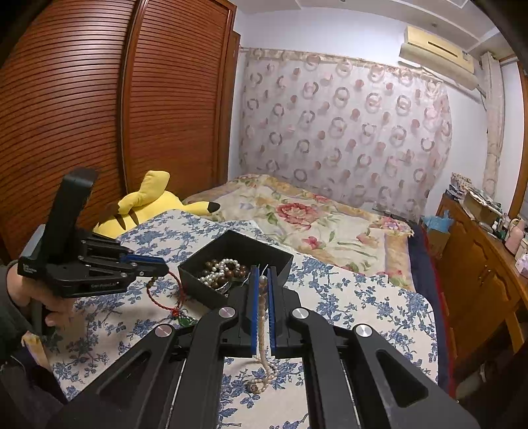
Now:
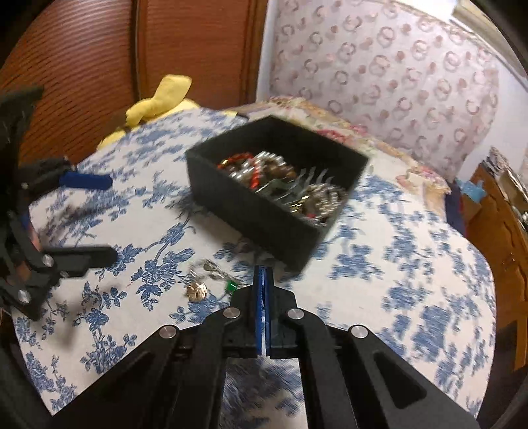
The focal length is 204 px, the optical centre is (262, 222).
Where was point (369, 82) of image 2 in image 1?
[330, 145]
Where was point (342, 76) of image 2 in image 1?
[304, 145]
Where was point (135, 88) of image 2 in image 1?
[121, 174]
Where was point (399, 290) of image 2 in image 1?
hidden
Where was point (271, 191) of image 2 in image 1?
[230, 285]
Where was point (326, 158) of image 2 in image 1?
[266, 258]
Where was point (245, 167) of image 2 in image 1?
[214, 270]
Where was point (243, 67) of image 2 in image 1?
[213, 150]
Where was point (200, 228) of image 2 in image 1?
[190, 309]
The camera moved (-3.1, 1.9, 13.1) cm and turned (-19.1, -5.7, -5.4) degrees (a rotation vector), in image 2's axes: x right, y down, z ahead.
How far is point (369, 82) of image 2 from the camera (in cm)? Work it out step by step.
Same point in image 1: (330, 145)
Lens distortion: too large to triangulate
Depth by eye ≈ 133.3 cm
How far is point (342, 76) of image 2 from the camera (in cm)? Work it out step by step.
Same point in image 1: (304, 145)
Lens distortion: too large to triangulate
Depth by eye ≈ 144.1 cm
